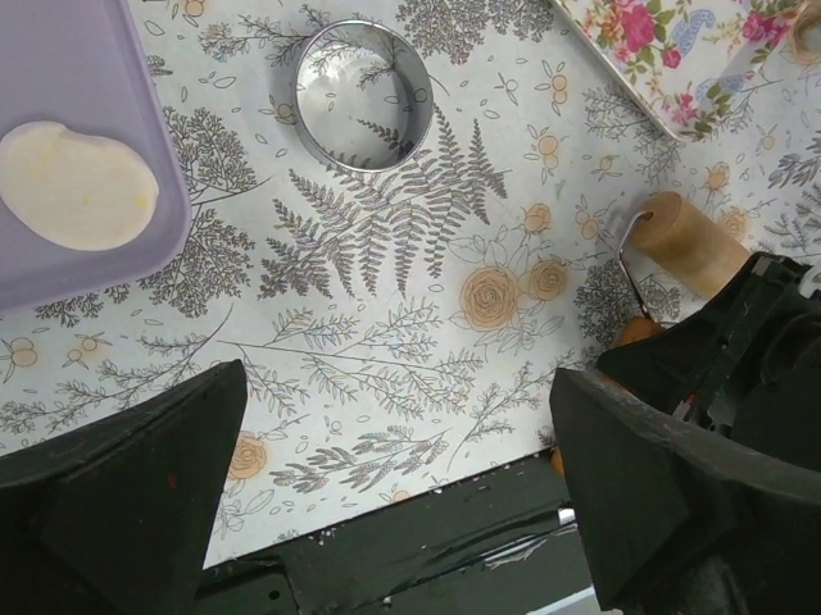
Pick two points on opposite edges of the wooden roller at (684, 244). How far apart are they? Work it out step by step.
Physical span ≈ 3.9 cm
Endpoints: (665, 270), (706, 217)
Apparent span = √((706 - 665)² + (270 - 217)²) = 67 px
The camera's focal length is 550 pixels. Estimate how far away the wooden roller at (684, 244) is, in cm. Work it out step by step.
Depth = focal length · physical span / apparent span = 550 · 3.9 / 67 = 32.0 cm
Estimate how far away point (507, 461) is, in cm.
36.9
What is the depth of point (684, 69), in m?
0.35
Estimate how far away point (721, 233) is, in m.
0.34
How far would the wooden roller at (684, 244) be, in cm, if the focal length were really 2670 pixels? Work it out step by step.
Depth = focal length · physical span / apparent span = 2670 · 3.9 / 67 = 155.4 cm
